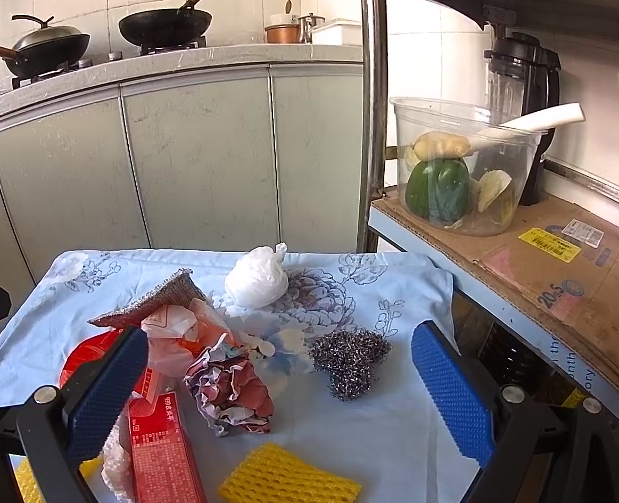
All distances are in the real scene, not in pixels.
Operator: What's the distance between the spot at (361, 274) and the spot at (300, 369)?
Robot: 5.2 in.
Operator: What's the distance between the spot at (252, 131) and the spot at (345, 301)?
Robot: 25.2 in.
Operator: What's the distance between the spot at (212, 199) and the spot at (406, 196)?
Robot: 23.5 in.
Operator: Which one is farther, camera-wise: the spot at (406, 196) or the spot at (212, 199)?
Robot: The spot at (212, 199).
Operator: depth of the spot at (345, 301)
Robot: 14.0 in.
Operator: How far is the spot at (252, 131) from me, looking through this camera?
Robot: 32.9 in.
Operator: What's nearer the camera in this picture, the spot at (396, 32) or the spot at (300, 369)?
Robot: The spot at (300, 369).
